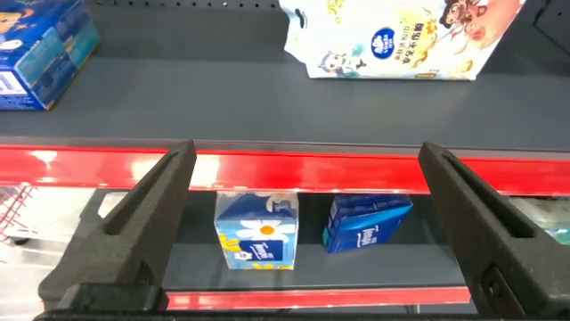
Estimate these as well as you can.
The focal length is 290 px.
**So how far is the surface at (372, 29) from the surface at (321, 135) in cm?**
12.5cm

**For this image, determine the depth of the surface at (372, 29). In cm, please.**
30.6cm

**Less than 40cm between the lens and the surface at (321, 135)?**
yes

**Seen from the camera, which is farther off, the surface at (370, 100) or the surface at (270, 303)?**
the surface at (270, 303)

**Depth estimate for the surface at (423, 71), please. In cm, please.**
34.6cm

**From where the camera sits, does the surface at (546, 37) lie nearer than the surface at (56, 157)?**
no

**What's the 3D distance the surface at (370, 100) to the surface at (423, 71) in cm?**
7.7cm

